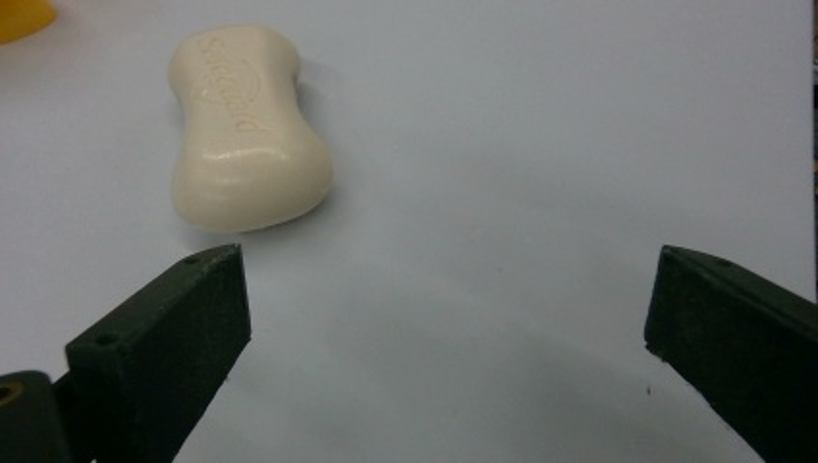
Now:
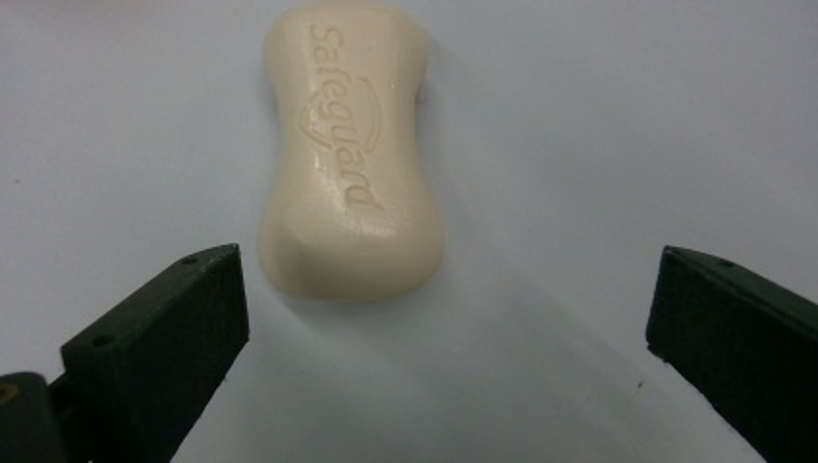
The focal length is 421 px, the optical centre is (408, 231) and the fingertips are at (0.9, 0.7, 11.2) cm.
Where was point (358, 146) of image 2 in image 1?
[243, 98]
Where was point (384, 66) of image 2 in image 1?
[259, 52]
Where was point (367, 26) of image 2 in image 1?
[242, 33]
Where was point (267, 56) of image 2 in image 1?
[170, 76]
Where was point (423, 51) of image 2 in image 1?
[292, 47]
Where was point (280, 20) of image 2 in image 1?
[177, 48]
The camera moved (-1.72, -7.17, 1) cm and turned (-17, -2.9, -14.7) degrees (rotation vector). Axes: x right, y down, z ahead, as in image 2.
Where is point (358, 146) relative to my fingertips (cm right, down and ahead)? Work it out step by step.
Match in image 1: (243, 98)
Lens distortion: small
Without the rotation = (243, 98) rotated by (17, 2.9, 14.7) degrees = (303, -97)
Shift in y = -97 − 146 = -243 px
Pixels from centre = -97 − 231 = -328 px
Depth = (focal length × move down − pixels from centre × move ahead) / shift = (421 × (-7.17) − (-328) × 1) / (-243) = (-3018.57 − (-328)) / (-243) = -2690.57 / (-243) = 11.1 cm
Right of the camera = (x − centre x) × depth / focal length = (358 − 408) × 11.1 / 421 = -1.3 cm
Down from the camera = (y − centre y) × depth / focal length = (146 − 231) × 11.1 / 421 = -2.2 cm
From the fingertips = (right, down, depth) − fingertips = (-1.3, -2.2, 11.1) − (0.9, 0.7, 11.2) = (-2.2, -2.9, -0.1) cm
If I closed now, would that point be between the fingertips? no
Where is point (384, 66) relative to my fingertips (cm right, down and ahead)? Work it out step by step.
Match in image 1: (259, 52)
Lens distortion: small
Without the rotation = (259, 52) rotated by (17, 2.9, 14.7) degrees = (331, -156)
Shift in y = -156 − 66 = -222 px
Pixels from centre = -156 − 231 = -387 px
Depth = (focal length × move down − pixels from centre × move ahead) / shift = (421 × (-7.17) − (-387) × 1) / (-222) = (-3018.57 − (-387)) / (-222) = -2631.57 / (-222) = 11.9 cm
Right of the camera = (x − centre x) × depth / focal length = (384 − 408) × 11.9 / 421 = -0.7 cm
Down from the camera = (y − centre y) × depth / focal length = (66 − 231) × 11.9 / 421 = -4.7 cm
From the fingertips = (right, down, depth) − fingertips = (-0.7, -4.7, 11.9) − (0.9, 0.7, 11.2) = (-1.6, -5.4, 0.7) cm
If I closed now, would that point be between the fingertips? no
